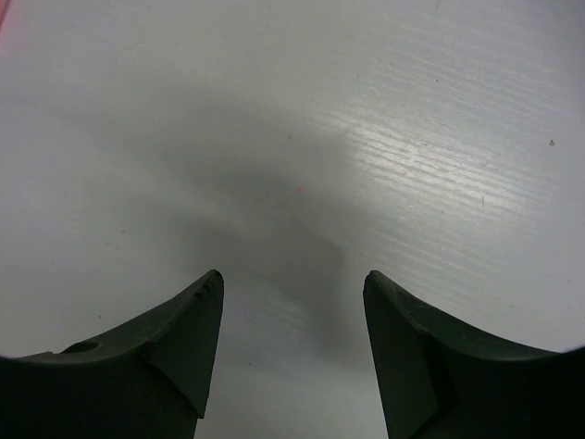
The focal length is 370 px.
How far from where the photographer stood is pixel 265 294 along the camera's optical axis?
183 mm

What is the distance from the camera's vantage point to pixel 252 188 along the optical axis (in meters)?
0.175

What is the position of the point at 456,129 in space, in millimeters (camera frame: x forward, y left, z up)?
(163, -74, 41)

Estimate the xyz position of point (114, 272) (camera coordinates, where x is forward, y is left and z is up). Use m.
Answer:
(0.189, 0.092, -0.028)

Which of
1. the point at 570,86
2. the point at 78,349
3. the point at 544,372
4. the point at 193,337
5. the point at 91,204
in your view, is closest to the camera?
the point at 544,372

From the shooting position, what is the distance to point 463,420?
0.063 m

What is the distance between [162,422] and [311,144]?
12.5cm

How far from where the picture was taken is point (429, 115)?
0.163 m

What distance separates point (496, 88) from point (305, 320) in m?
0.139

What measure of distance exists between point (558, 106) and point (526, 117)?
14 millimetres

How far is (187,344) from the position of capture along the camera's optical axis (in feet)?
0.328

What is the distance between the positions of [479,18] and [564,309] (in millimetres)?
140

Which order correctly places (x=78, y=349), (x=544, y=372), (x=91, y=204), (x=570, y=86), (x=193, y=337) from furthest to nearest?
(x=91, y=204) → (x=570, y=86) → (x=193, y=337) → (x=78, y=349) → (x=544, y=372)

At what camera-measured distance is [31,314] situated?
197 mm

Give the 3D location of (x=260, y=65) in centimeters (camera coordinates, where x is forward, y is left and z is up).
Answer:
(16.6, 1.5, 7.0)

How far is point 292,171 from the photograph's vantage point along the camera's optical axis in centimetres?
17.2

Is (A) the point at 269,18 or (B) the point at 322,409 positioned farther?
(B) the point at 322,409

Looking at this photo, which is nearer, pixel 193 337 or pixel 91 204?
pixel 193 337

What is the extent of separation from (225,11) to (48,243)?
14.6 centimetres

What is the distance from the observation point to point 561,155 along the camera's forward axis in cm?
16.0

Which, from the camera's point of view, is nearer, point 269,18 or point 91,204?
point 269,18

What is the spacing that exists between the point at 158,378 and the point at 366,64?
14.7 cm

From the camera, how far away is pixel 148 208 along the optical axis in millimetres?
182
